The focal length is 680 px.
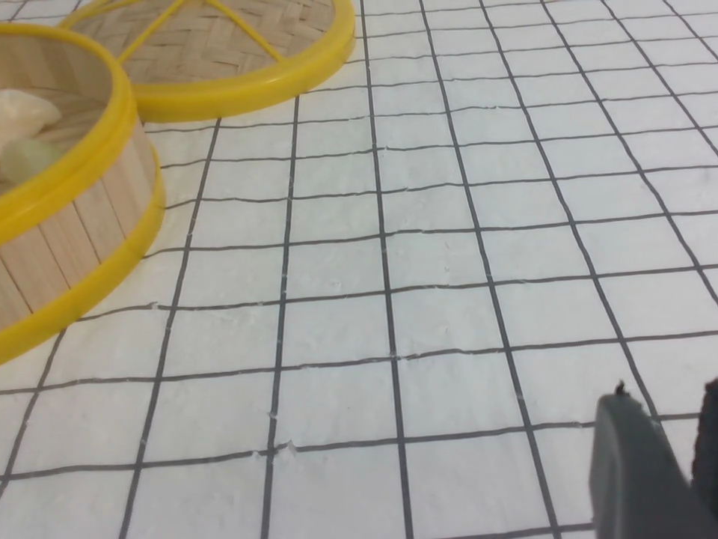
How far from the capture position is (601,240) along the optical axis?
0.32 m

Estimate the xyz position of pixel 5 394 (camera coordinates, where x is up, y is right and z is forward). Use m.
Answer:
(-0.050, -0.142, 0.284)

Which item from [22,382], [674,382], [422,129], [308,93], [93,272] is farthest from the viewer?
[308,93]

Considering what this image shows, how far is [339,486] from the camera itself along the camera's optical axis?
0.783ft

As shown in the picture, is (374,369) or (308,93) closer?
(374,369)

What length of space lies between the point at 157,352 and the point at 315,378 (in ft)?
0.23

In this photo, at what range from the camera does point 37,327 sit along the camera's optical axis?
30.1 cm

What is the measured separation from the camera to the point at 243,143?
0.41 metres

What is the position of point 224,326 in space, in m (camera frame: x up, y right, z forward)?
(-0.025, -0.059, 0.302)

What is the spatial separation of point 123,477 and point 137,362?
0.06m

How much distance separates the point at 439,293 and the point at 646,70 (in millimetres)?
253

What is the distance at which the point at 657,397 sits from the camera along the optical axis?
25.4cm

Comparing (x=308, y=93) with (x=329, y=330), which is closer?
(x=329, y=330)

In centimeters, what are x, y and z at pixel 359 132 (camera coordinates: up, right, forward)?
(8.3, 0.0, 41.6)

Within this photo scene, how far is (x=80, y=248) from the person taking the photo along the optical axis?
304mm

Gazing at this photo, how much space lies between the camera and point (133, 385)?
28.2 cm

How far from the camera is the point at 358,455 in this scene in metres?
0.25

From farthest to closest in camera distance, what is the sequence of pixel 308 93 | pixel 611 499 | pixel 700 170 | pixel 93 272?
pixel 308 93 > pixel 700 170 > pixel 93 272 > pixel 611 499

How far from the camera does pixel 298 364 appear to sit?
0.28m

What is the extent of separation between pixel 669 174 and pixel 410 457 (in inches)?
8.75

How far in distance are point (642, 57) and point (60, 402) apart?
41.4cm

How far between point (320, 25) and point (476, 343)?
292 millimetres

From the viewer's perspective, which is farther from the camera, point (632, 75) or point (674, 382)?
point (632, 75)
